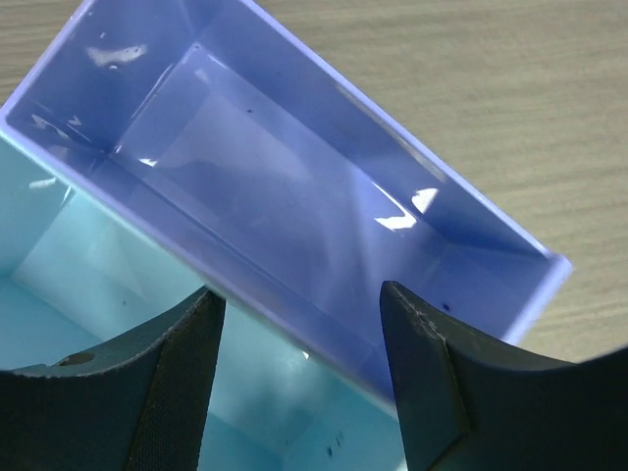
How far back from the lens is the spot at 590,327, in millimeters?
Around 208 millimeters.
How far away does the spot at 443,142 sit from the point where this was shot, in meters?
Estimated at 0.192 meters.
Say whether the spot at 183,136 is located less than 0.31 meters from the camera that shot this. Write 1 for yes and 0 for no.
1
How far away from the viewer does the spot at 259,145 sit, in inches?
Roughly 7.0 inches from the viewpoint.
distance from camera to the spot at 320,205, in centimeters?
About 18.3 centimeters.
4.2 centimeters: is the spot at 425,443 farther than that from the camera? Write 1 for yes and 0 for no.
1
